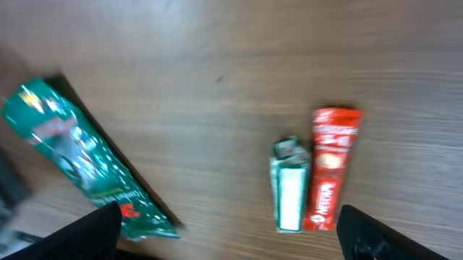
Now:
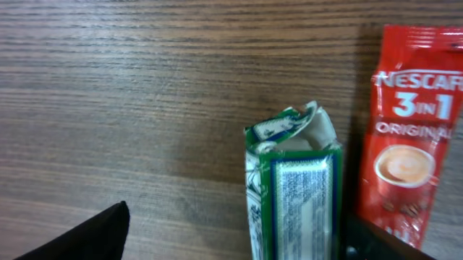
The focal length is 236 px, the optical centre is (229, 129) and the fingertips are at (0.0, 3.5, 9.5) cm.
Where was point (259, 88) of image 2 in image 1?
[265, 126]
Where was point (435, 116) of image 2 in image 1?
[342, 144]
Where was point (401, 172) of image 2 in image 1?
[328, 163]
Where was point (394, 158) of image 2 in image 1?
[325, 158]
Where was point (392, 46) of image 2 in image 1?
[322, 116]
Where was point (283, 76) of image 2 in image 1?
[276, 122]
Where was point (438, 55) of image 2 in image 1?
[343, 120]
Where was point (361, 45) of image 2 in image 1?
[310, 110]
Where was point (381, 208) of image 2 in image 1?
[321, 175]
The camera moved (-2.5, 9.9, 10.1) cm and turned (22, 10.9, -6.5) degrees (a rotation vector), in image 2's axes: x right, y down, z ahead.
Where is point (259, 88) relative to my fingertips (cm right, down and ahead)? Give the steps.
Same point in image 1: (265, 126)
Lens distortion: small
Corrected for the turn = (265, 126) rotated by (-22, -10.9, 6.5) degrees = (215, 222)
Shift in y = 222 - 88 = 134 px
Pixels from centre = 222 - 129 = 93 px
Depth = (focal length * move down - pixels from centre * move ahead) / shift = (236 * 9.9 - 93 * 10.1) / 134 = (2336.4 - 939.3) / 134 = 1397.1 / 134 = 10.4 cm
Right of the camera = (x - centre x) * depth / focal length = (259 - 229) * 10.4 / 236 = 1.3 cm
Down from the camera = (y - centre y) * depth / focal length = (88 - 129) * 10.4 / 236 = -1.8 cm
From the fingertips = (right, down, depth) - fingertips = (1.3, -1.8, 10.4) - (0.0, 3.5, 9.5) = (1.3, -5.3, 0.9) cm
Between the fingers? no
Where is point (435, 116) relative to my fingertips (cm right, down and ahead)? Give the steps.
Same point in image 1: (342, 144)
Lens distortion: small
Corrected for the turn = (342, 144) rotated by (-22, -10.9, 6.5) degrees = (292, 249)
Shift in x = 292 - 435 = -143 px
Pixels from centre = 292 - 229 = 63 px
Depth = (focal length * move right - pixels from centre * move ahead) / shift = (236 * (-2.5) - 63 * 10.1) / (-143) = (-590 - 636.3) / (-143) = -1226.3 / (-143) = 8.6 cm
Right of the camera = (x - centre x) * depth / focal length = (435 - 229) * 8.6 / 236 = 7.5 cm
Down from the camera = (y - centre y) * depth / focal length = (116 - 129) * 8.6 / 236 = -0.5 cm
From the fingertips = (right, down, depth) - fingertips = (7.5, -0.5, 8.6) - (0.0, 3.5, 9.5) = (7.5, -4.0, -0.9) cm
Between the fingers? no
